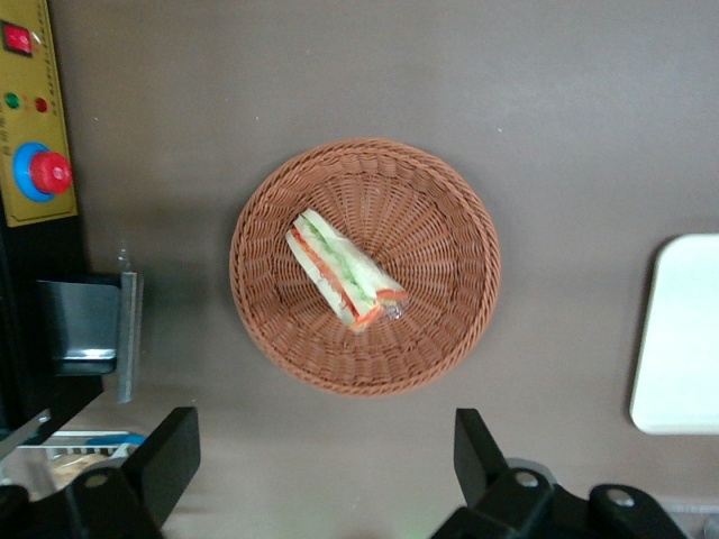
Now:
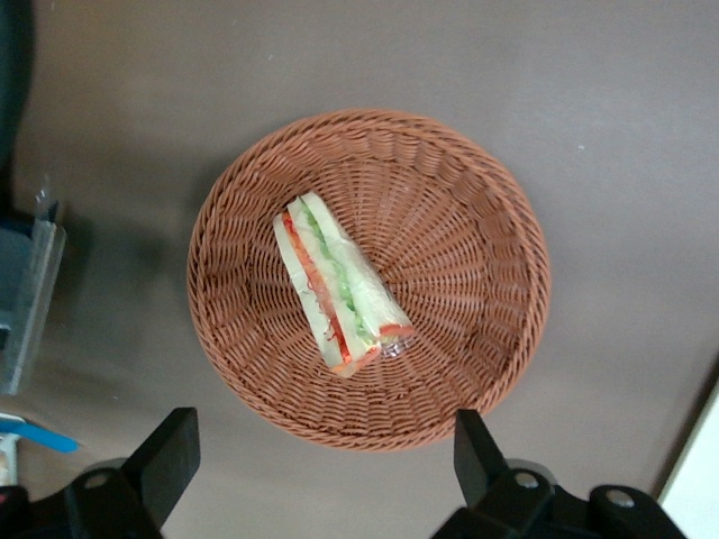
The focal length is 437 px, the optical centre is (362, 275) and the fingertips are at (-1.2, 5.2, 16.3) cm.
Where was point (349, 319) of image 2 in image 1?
[354, 291]
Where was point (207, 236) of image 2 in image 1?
[240, 257]
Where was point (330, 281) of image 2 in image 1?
[335, 268]
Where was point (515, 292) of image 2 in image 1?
[474, 248]
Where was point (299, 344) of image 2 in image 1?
[325, 325]
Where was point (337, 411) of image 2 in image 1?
[365, 370]
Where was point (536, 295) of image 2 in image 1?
[488, 247]
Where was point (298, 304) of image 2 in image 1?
[317, 294]
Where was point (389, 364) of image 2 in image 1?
[396, 325]
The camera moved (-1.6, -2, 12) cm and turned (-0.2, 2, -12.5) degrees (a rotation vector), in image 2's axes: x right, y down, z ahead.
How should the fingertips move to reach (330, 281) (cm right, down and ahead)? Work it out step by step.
Same point in image 1: (335, 268)
Lens distortion: small
Corrected for the turn = (335, 268) rotated by (0.2, -2, 12.5) degrees = (322, 259)
Disparity in y = 259 − 281 = -22 px
Pixels from centre = 259 − 275 = -16 px
Depth = (focal length × move down − pixels from centre × move ahead) / disparity = (437 × (-2) − (-16) × 12) / (-22) = (-874 − (-192)) / (-22) = -682 / (-22) = 31.0 cm
Right of the camera = (x − centre x) × depth / focal length = (330 − 362) × 31.0 / 437 = -2.3 cm
Down from the camera = (y − centre y) × depth / focal length = (281 − 275) × 31.0 / 437 = 0.4 cm
From the fingertips = (right, down, depth) − fingertips = (-2.3, 0.4, 31.0) − (-1.2, 5.2, 16.3) = (-1.1, -4.8, 14.7) cm
Between the fingers? no
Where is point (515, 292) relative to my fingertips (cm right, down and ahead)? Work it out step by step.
Same point in image 1: (474, 248)
Lens distortion: small
Corrected for the turn = (474, 248) rotated by (0.2, -2, 12.5) degrees = (461, 270)
Disparity in x = 461 − 515 = -54 px
Pixels from centre = 461 − 362 = 99 px
Depth = (focal length × move right − pixels from centre × move ahead) / disparity = (437 × (-1.6) − 99 × 12) / (-54) = (-699.2 − 1188) / (-54) = -1887.2 / (-54) = 34.9 cm
Right of the camera = (x − centre x) × depth / focal length = (515 − 362) × 34.9 / 437 = 12.2 cm
Down from the camera = (y − centre y) × depth / focal length = (292 − 275) × 34.9 / 437 = 1.4 cm
From the fingertips = (right, down, depth) − fingertips = (12.2, 1.4, 34.9) − (-1.2, 5.2, 16.3) = (13.4, -3.8, 18.6) cm
Between the fingers? no
